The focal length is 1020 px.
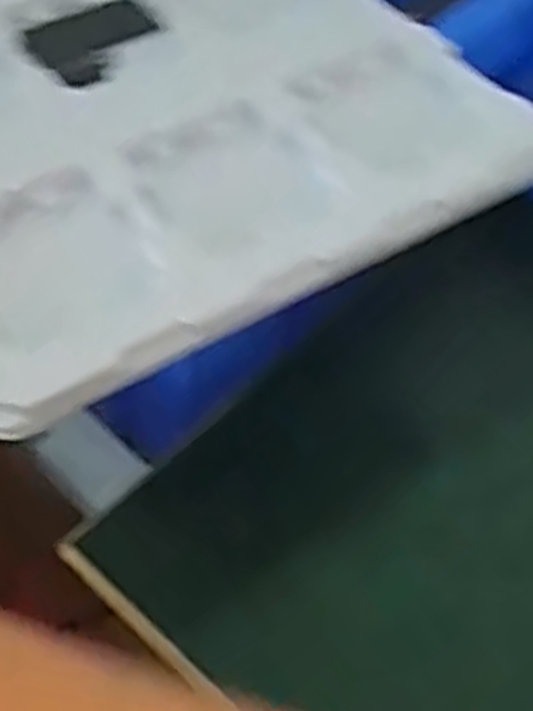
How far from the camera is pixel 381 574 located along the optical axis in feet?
1.950

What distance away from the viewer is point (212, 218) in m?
0.486

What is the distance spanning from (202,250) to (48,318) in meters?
0.081

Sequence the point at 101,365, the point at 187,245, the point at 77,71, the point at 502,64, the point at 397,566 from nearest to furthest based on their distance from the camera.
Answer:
the point at 101,365 → the point at 187,245 → the point at 77,71 → the point at 397,566 → the point at 502,64

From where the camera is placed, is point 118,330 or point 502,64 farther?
point 502,64

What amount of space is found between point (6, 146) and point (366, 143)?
18.2 centimetres

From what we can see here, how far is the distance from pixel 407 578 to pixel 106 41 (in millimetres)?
348

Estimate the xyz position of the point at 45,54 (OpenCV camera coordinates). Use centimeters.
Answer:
(-12.3, -16.7, 54.8)

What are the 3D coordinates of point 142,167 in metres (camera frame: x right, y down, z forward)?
(-0.062, -0.093, 0.497)

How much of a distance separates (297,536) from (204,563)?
0.178ft

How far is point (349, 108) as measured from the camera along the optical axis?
0.535 meters

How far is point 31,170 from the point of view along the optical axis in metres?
0.485

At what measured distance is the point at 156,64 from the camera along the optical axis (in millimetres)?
551

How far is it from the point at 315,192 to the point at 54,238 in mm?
128

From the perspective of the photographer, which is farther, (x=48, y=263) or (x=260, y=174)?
(x=260, y=174)

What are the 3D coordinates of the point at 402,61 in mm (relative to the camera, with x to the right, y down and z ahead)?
(75, -162, 558)

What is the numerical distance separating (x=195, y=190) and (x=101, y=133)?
0.059 metres

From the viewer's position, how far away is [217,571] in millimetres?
581

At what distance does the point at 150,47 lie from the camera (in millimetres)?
564

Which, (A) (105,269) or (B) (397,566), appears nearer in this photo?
(A) (105,269)

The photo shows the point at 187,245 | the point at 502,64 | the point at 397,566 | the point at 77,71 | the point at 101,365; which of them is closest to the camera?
the point at 101,365

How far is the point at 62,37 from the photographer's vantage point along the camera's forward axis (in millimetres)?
559

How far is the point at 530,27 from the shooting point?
729mm
